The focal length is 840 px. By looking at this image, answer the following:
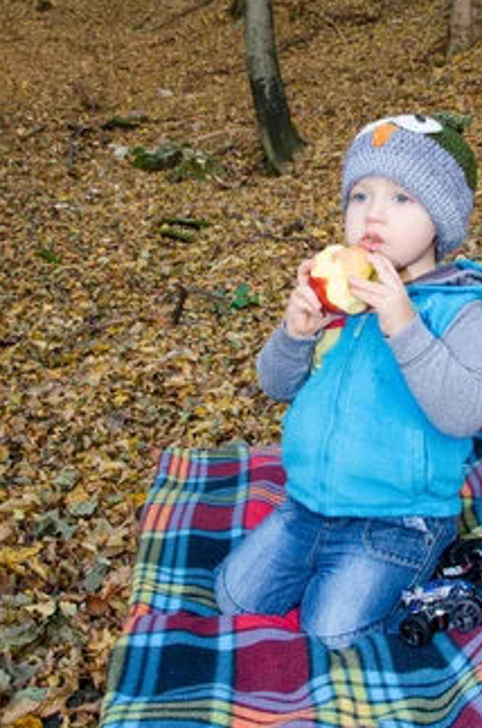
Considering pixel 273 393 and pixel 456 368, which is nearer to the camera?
pixel 456 368

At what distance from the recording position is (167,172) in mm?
9211

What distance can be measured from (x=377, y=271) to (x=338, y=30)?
12618 millimetres

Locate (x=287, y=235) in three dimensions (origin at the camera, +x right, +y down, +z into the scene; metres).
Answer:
(0.39, -1.09, 7.07)

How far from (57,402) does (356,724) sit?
3.11m

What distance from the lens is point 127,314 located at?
612cm

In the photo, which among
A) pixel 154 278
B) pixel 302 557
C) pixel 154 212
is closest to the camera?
pixel 302 557

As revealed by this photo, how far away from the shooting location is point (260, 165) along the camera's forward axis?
9146 millimetres

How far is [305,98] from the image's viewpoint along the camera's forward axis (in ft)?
36.8

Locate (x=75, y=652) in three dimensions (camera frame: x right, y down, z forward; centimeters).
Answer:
(-56, 98, 300)

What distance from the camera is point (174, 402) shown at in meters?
4.92

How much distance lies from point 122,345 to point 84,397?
27.8 inches

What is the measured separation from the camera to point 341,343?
282 centimetres

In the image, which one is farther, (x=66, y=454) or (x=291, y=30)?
(x=291, y=30)

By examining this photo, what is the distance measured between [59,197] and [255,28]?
8.72ft

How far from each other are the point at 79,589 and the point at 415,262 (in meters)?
1.82

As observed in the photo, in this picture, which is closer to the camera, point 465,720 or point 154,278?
point 465,720

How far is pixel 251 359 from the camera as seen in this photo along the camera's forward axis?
5249 mm

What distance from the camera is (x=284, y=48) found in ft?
44.9

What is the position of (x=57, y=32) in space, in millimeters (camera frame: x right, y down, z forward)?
(-3546, -6418, 16148)

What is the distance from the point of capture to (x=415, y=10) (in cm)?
1362

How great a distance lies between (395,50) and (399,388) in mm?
10636

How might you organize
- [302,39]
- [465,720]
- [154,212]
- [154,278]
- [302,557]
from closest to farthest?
[465,720], [302,557], [154,278], [154,212], [302,39]
